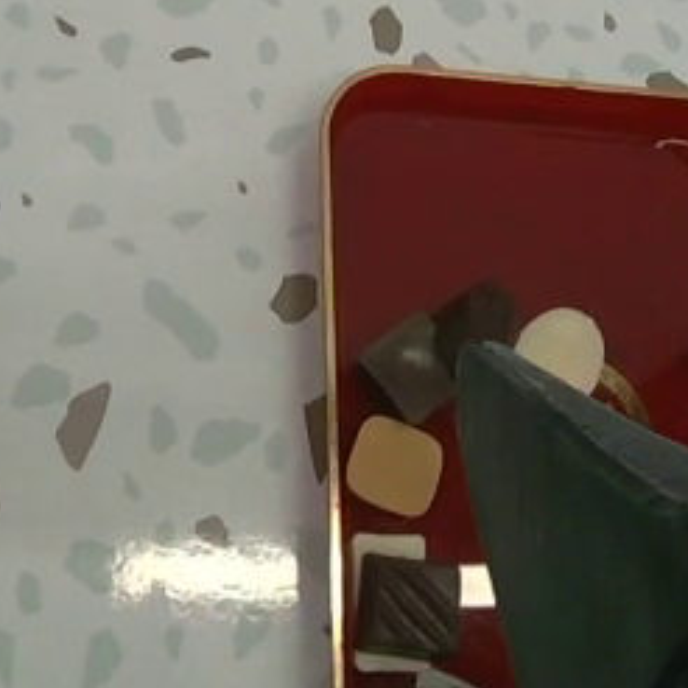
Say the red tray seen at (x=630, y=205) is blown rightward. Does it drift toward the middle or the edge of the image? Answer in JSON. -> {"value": "the edge"}
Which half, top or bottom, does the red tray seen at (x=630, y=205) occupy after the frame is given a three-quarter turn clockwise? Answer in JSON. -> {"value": "top"}
